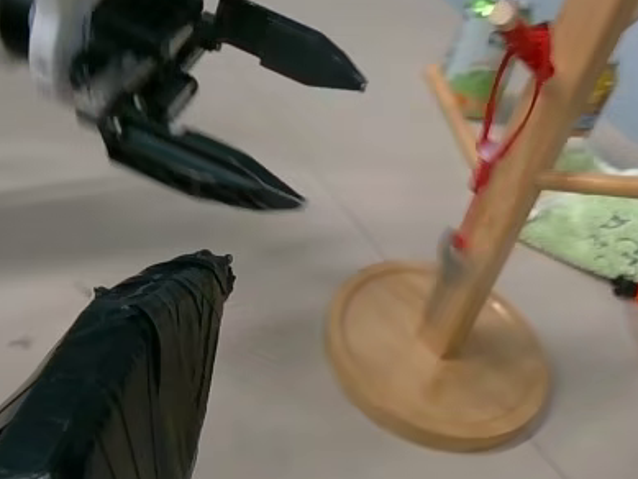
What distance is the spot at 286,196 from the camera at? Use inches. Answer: about 10.6 in
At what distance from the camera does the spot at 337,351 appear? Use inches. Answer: about 13.6 in
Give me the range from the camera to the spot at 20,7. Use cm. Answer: about 25.0 cm
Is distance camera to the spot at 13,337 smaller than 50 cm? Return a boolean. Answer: true
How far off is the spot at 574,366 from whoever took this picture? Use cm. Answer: about 39.2 cm
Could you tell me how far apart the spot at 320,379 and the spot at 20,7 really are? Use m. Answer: about 0.219 m
